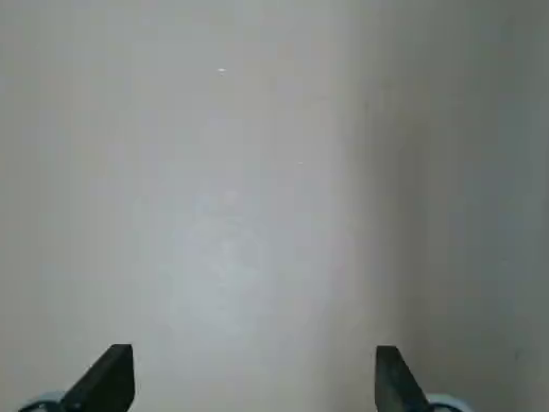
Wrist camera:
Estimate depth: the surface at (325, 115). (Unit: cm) Roughly 58.8 cm.
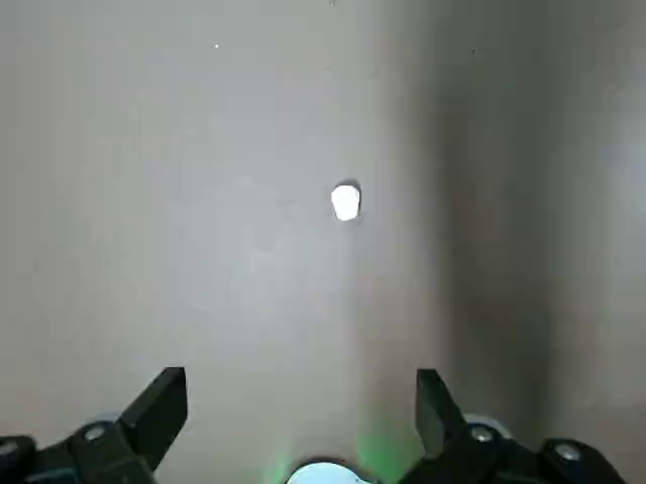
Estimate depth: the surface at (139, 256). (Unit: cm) Roughly 60.1 cm.
